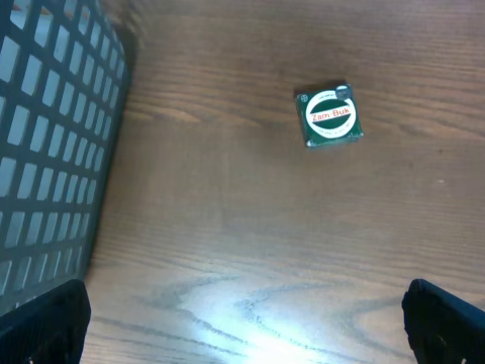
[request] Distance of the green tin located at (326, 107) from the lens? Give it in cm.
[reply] Around 37.6 cm.
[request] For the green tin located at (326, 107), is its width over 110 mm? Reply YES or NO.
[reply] NO.
